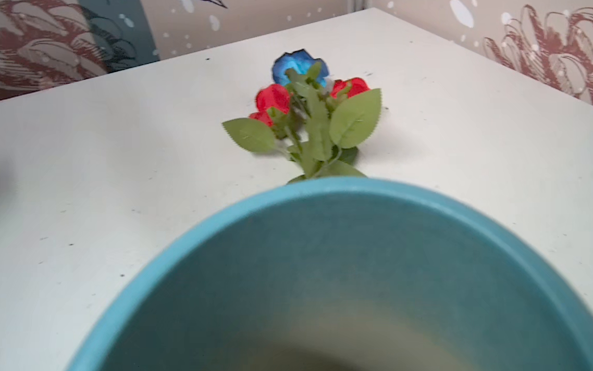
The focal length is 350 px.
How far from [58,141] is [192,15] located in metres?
0.330

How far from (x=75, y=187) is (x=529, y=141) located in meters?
0.528

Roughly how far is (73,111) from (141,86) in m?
0.091

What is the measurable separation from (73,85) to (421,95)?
1.685 ft

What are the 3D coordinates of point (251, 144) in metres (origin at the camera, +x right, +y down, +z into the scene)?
(-0.046, -0.044, 0.409)

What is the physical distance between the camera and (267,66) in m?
0.589

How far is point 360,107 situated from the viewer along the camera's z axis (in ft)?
1.150

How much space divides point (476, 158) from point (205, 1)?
55.4 cm

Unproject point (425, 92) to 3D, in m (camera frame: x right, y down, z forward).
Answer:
(0.199, -0.134, 0.506)

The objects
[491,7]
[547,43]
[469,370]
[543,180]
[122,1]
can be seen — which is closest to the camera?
[469,370]

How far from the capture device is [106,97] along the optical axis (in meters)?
0.543

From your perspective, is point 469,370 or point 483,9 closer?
point 469,370

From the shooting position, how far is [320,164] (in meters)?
0.383

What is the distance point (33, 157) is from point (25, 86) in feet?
0.774

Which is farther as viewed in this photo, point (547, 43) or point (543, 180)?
point (547, 43)

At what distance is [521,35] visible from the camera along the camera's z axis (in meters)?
0.526

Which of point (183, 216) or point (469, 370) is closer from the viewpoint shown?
point (469, 370)

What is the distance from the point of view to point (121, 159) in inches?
17.34

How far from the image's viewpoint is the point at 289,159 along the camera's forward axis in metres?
0.415

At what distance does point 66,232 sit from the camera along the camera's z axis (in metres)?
0.369

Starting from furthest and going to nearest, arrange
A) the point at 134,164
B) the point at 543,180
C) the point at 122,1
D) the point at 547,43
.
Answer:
the point at 122,1
the point at 547,43
the point at 134,164
the point at 543,180

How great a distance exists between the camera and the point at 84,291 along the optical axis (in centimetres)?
32.2

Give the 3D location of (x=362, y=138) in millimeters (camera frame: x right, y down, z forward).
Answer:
(72, -47, 362)
